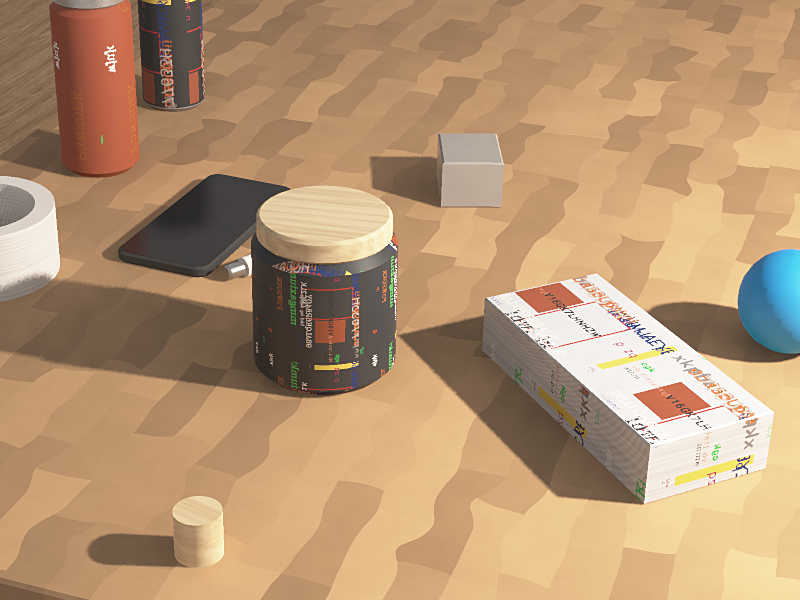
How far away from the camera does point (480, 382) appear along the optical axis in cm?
102.0

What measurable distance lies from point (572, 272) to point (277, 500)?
1.108ft

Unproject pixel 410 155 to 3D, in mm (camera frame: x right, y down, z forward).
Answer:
(8, -117, 1329)

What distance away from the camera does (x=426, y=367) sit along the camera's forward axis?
1.035 m

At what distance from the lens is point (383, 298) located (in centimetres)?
98.6

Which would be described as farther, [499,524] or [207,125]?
[207,125]

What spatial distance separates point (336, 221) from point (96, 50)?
1.112 feet

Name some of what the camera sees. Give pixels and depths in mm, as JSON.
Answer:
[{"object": "block", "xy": [469, 170], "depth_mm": 1228}, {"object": "cylinder", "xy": [198, 531], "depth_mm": 841}]

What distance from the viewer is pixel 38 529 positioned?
2.879 ft

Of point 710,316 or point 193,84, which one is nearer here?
point 710,316

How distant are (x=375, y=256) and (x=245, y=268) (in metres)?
0.182

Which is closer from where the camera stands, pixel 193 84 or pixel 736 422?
pixel 736 422

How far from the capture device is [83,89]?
123.6 cm

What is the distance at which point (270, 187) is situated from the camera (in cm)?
124.9

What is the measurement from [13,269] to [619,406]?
1.390 ft

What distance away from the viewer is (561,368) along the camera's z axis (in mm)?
964

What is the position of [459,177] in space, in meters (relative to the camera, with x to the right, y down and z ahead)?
(0.045, -0.092, 1.230)

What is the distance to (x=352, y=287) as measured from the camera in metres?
0.965
